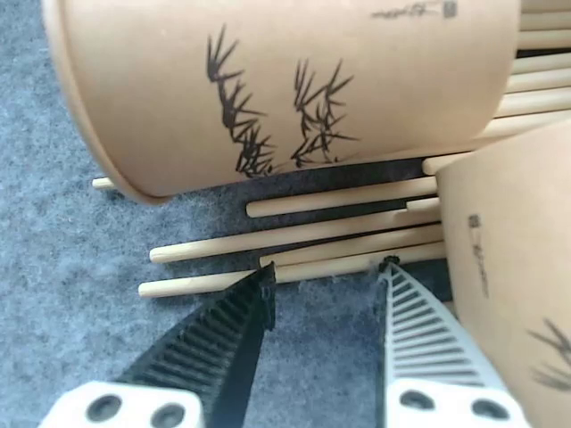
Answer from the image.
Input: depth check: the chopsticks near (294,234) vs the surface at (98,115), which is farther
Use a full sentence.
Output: Comparing the chopsticks near (294,234) with the surface at (98,115), the object at greater depth is the chopsticks near (294,234).
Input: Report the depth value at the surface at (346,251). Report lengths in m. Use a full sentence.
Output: The camera sees the surface at (346,251) at a depth of 0.133 m.
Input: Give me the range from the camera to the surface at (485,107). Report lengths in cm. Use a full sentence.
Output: In camera coordinates, the surface at (485,107) has a depth of 9.7 cm.
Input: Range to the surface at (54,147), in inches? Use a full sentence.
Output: The surface at (54,147) appears at a camera distance of 6.4 in.
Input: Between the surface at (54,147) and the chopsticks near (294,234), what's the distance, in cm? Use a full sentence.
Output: The surface at (54,147) and the chopsticks near (294,234) sit about 10.5 cm from each other.
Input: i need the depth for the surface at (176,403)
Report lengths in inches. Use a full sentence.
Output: Relative to the camera, the surface at (176,403) sits at a depth of 2.8 in.
